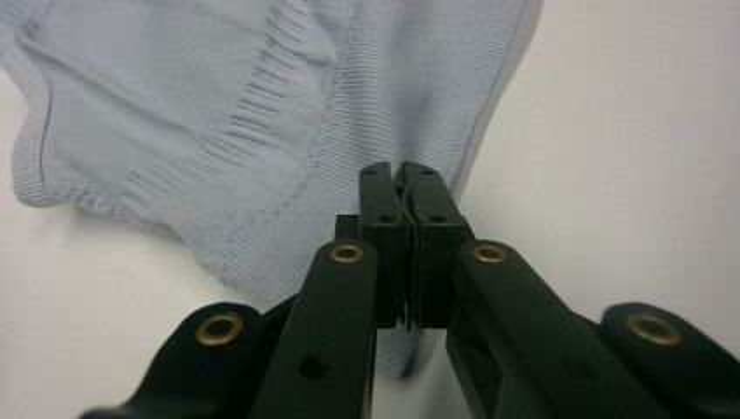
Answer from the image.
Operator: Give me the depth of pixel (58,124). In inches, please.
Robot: about 5 in
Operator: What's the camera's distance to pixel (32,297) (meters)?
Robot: about 0.13 m
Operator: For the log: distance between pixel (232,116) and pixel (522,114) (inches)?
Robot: about 4 in
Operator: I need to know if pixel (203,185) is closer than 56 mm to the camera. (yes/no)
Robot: no
